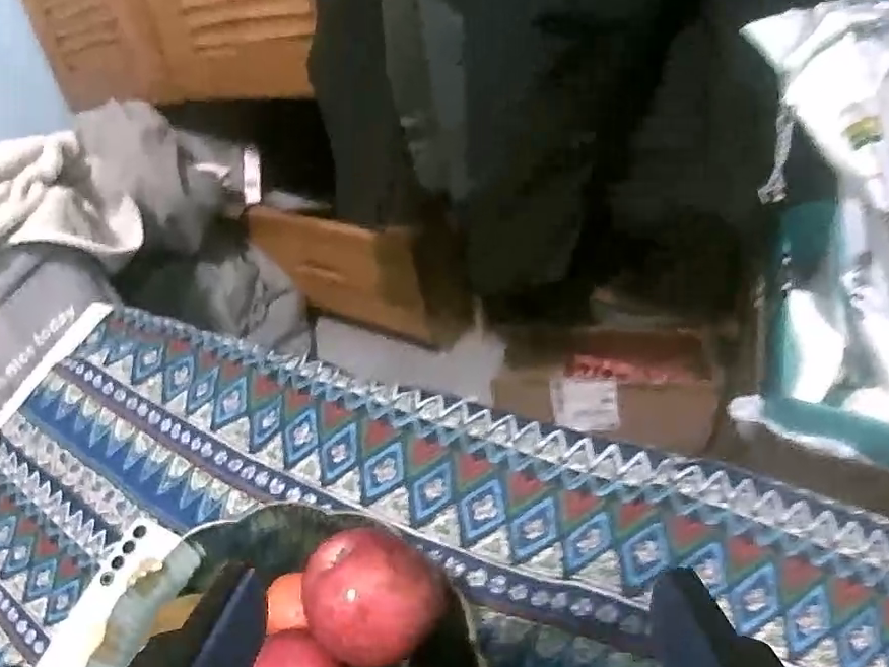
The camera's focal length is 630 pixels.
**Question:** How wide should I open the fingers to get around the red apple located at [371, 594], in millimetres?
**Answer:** About 66 millimetres, judging by the image.

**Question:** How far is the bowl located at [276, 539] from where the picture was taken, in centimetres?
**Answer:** The bowl located at [276, 539] sits about 37.7 centimetres away.

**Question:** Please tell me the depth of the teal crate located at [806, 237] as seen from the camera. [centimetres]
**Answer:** 50.0 centimetres.

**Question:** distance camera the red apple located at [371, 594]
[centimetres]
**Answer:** About 27.0 centimetres.

